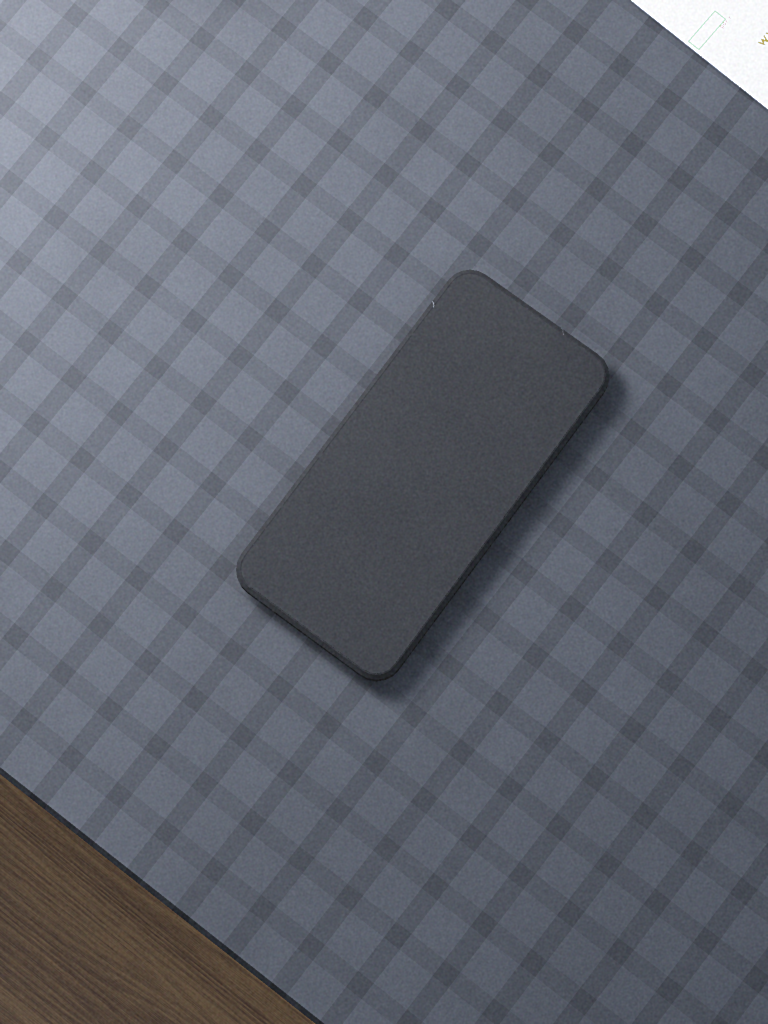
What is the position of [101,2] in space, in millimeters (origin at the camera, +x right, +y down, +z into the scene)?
(-106, -191, 1085)

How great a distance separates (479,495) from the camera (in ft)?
3.412

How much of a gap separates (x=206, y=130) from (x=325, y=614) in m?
0.189

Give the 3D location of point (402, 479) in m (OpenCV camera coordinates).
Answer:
(0.007, -0.012, 1.041)

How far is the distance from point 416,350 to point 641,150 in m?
0.115

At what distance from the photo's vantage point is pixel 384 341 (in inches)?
41.71

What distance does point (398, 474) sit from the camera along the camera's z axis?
1042 mm

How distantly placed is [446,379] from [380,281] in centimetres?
4.7

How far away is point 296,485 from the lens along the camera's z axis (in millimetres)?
1042

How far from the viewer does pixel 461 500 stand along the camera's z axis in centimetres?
104.0

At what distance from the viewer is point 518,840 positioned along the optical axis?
1.026 m

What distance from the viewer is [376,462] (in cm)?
104.3

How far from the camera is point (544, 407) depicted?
1046 mm

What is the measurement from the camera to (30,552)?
1047 mm

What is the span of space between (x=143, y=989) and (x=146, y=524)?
2.435 feet

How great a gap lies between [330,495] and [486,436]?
0.198ft

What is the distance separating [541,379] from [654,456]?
0.163 ft

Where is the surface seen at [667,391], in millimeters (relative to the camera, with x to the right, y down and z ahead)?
(103, -44, 1054)
